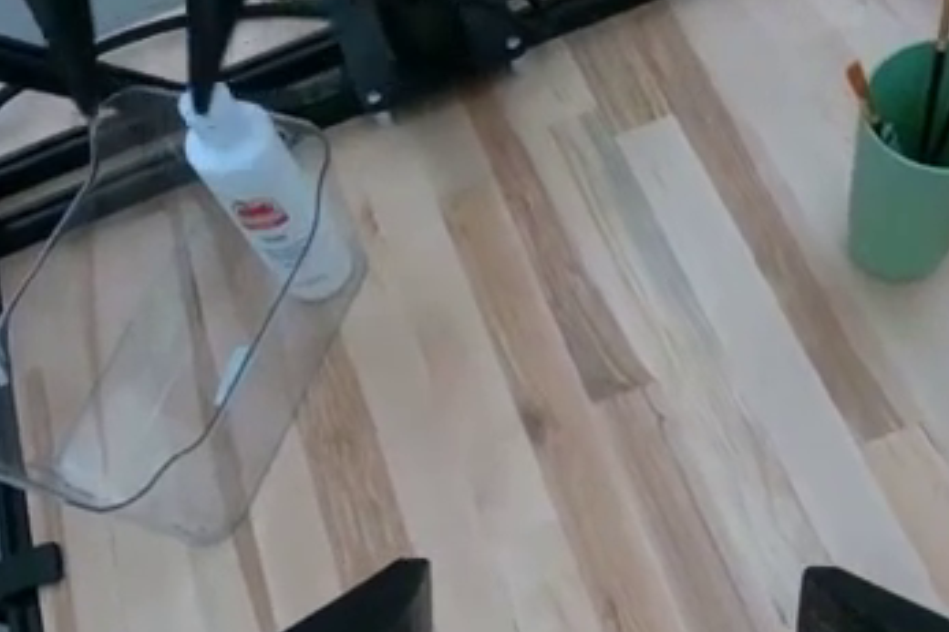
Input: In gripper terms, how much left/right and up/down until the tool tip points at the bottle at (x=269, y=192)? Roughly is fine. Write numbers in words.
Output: Sixteen centimetres left and one centimetre up
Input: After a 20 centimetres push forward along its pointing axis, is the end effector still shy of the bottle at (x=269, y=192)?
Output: Yes
